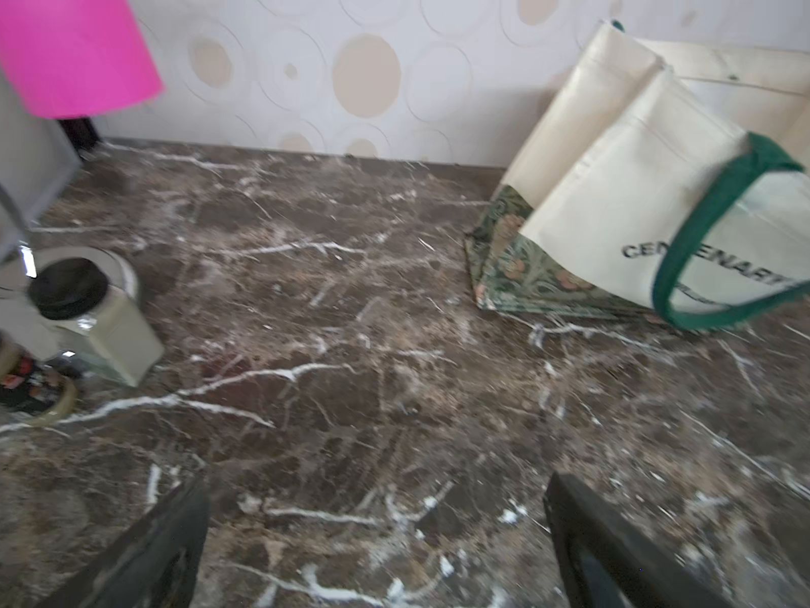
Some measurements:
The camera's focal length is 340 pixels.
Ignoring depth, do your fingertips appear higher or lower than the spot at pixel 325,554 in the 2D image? higher
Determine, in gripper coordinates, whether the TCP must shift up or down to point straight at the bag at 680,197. up
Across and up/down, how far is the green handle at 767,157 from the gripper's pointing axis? right 229 millimetres, up 70 millimetres
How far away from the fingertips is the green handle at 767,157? about 283 millimetres
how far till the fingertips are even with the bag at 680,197 about 182 millimetres
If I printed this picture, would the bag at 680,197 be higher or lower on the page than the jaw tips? higher
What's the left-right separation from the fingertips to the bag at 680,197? right 213 millimetres
